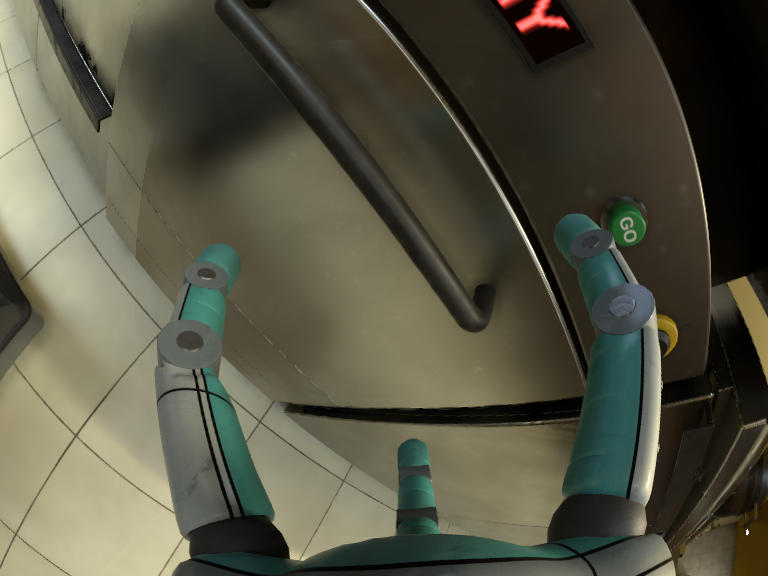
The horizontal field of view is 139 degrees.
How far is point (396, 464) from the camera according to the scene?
1.828ft

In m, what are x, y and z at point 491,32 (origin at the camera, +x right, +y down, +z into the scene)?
(0.051, -0.120, 0.109)

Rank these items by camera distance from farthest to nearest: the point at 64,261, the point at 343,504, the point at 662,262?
the point at 343,504 → the point at 64,261 → the point at 662,262

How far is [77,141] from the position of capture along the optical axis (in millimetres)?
376

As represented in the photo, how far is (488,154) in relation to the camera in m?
0.166

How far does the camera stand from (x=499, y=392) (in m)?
0.285

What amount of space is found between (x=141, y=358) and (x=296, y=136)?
2.136 feet

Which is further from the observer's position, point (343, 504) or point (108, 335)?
point (343, 504)

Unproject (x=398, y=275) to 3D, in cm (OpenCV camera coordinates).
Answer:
(1.1, -0.9, 23.9)

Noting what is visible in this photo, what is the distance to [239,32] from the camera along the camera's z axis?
0.111 m

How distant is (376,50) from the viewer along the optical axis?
0.447 feet

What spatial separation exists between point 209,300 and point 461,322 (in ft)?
0.455

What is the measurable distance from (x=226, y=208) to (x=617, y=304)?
307 millimetres

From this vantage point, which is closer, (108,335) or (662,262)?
(662,262)

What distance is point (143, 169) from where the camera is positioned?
0.294 m

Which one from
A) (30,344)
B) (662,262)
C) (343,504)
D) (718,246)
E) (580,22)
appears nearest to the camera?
(580,22)

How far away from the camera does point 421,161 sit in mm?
172

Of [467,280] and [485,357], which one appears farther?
[485,357]

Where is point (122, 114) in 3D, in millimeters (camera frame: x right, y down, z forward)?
(-311, -206, 245)

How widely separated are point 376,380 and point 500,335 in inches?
7.06

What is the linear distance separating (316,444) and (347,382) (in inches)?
21.15

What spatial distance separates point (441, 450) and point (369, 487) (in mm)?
639

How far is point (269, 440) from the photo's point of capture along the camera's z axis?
71.8cm
